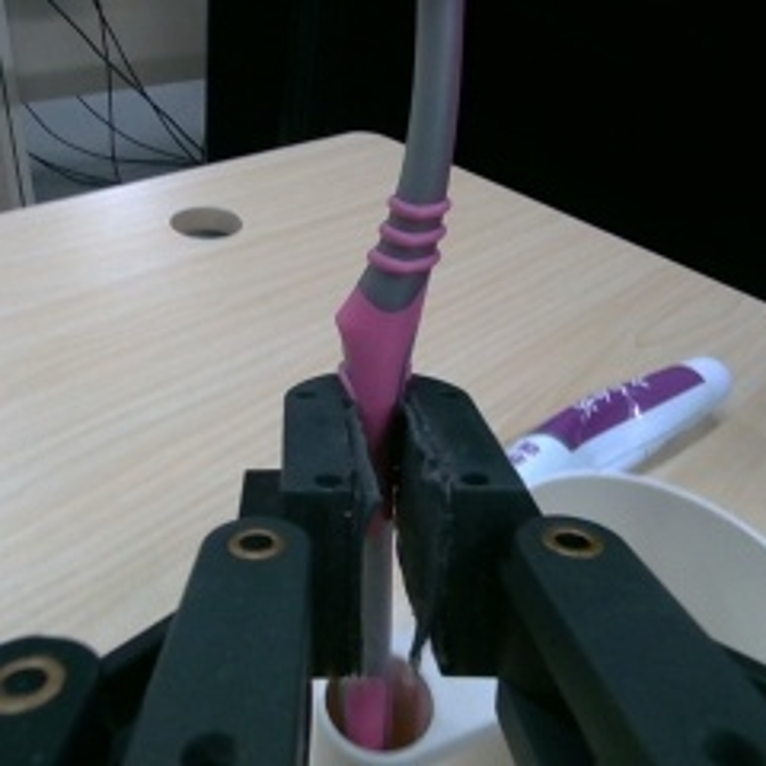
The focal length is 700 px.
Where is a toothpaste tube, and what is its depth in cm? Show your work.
Position in the image: (623, 422)
Endpoints: (610, 390), (637, 465)
Span in pixels = √((637 - 610)² + (465 - 390)²) = 80 px
Physical span ≈ 3.6 cm
Distance from the camera = focal length · physical span / span in pixels = 700 · 3.6 / 80 = 31.5 cm
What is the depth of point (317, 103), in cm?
119.9
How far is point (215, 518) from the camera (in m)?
0.280
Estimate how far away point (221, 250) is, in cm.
45.5
